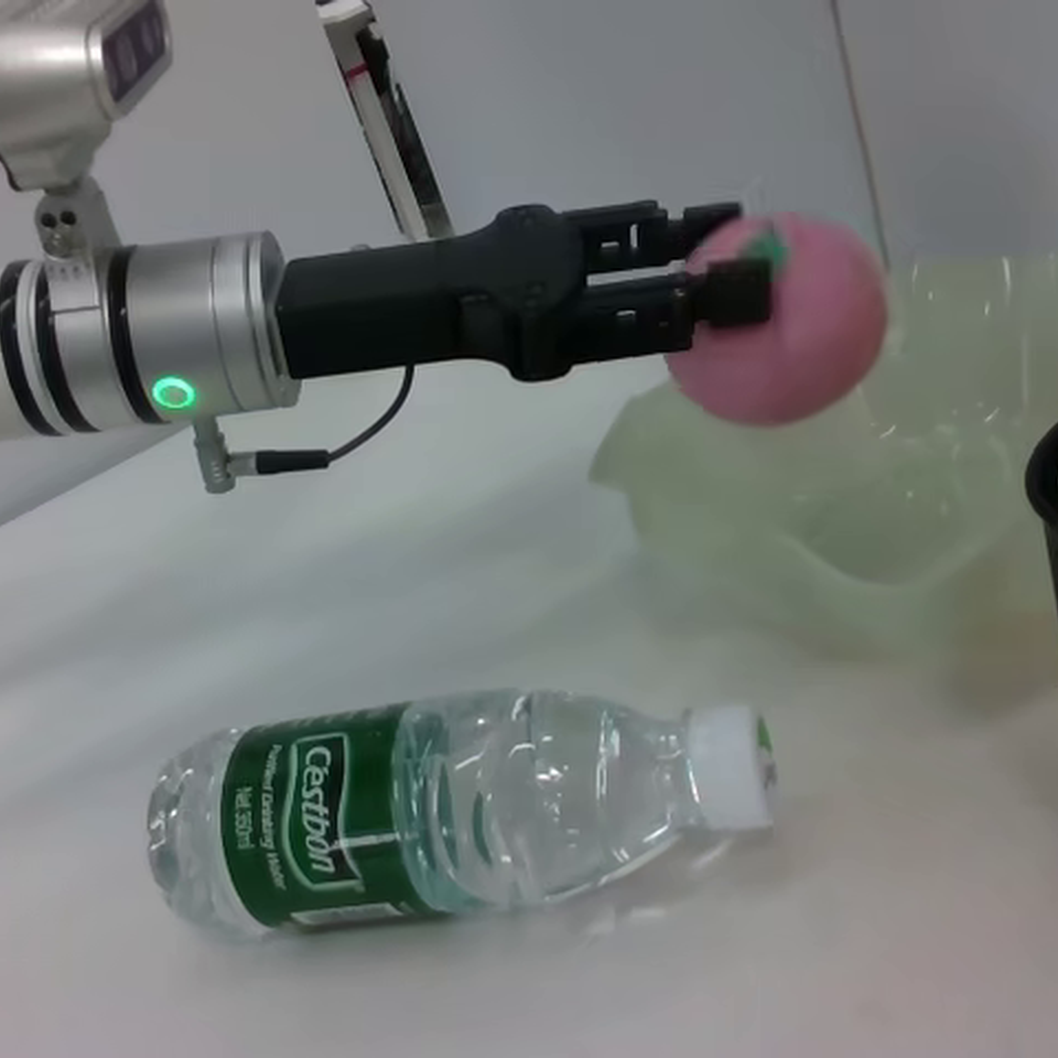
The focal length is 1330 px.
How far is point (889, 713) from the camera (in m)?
0.406
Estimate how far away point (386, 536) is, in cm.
63.9
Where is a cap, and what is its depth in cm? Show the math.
Location: (726, 737)
Endpoints: (723, 706), (741, 830)
Apparent size = √((741 - 723)² + (830 - 706)²) = 125 px
Physical size ≈ 3.2 cm
Depth = focal length × physical size / apparent size = 1330 × 3.2 / 125 = 34.0 cm
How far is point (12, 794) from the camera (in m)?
0.548
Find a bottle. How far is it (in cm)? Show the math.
Location: (497, 799)
Endpoints: (148, 838), (774, 770)
Apparent size = √((774 - 148)² + (838 - 770)²) = 630 px
Physical size ≈ 18.3 cm
Depth = focal length × physical size / apparent size = 1330 × 18.3 / 630 = 38.6 cm
